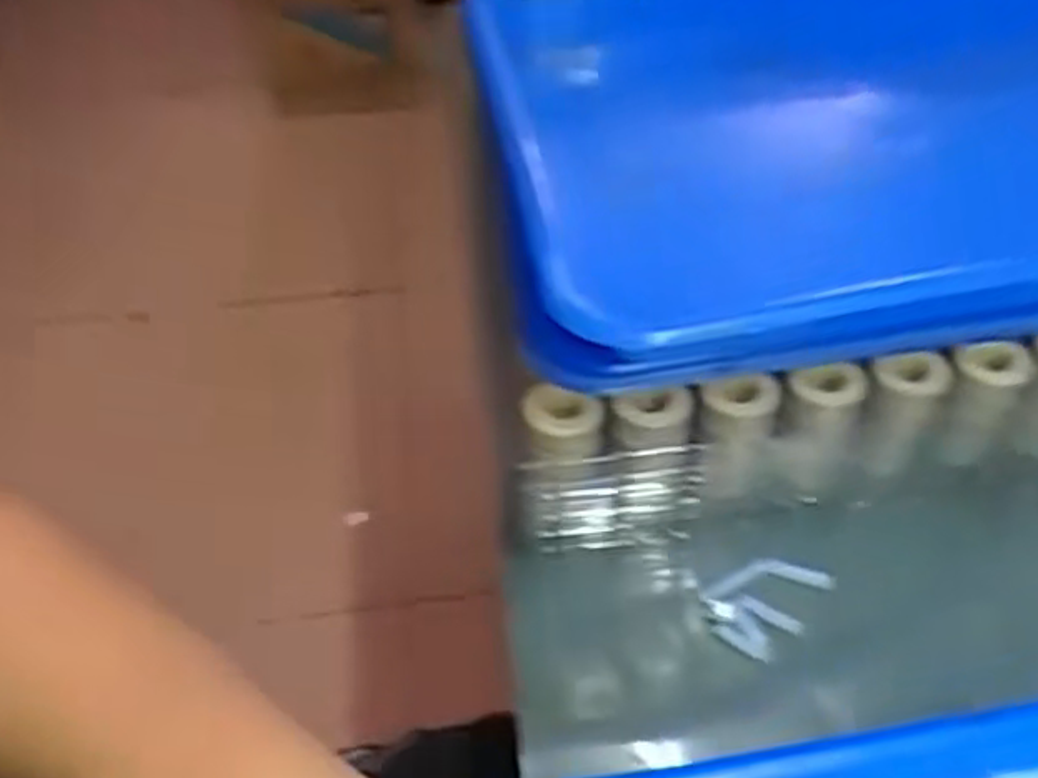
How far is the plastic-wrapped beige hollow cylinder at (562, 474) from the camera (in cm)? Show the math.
Endpoints: (568, 389), (566, 546)
Physical size ≈ 5.8 cm
Size in pixels = √((568 − 566)² + (546 − 389)²) = 157 px
Focal length ≈ 1040 px
Distance = focal length × physical size / size in pixels = 1040 × 5.8 / 157 = 38.4 cm
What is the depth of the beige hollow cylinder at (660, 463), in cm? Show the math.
Endpoints: (646, 389), (661, 537)
Physical size ≈ 5.6 cm
Size in pixels = √((661 − 646)² + (537 − 389)²) = 149 px
Distance = focal length × physical size / size in pixels = 1040 × 5.6 / 149 = 39.1 cm
